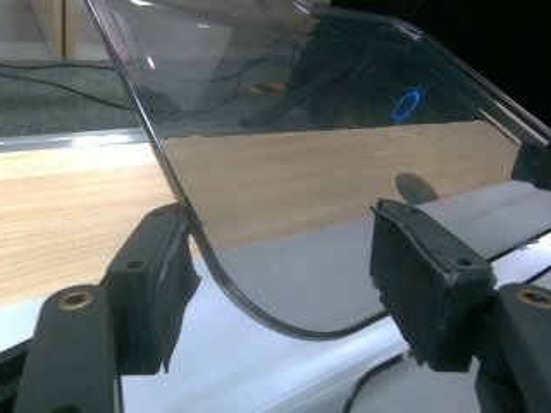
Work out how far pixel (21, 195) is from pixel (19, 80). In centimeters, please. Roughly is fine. 114
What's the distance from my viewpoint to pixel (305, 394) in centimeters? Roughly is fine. 17
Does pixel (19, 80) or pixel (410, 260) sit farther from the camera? pixel (19, 80)
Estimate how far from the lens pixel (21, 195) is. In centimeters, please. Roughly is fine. 19
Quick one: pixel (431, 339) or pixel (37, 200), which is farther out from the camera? pixel (37, 200)
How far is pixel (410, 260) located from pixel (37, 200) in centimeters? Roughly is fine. 19
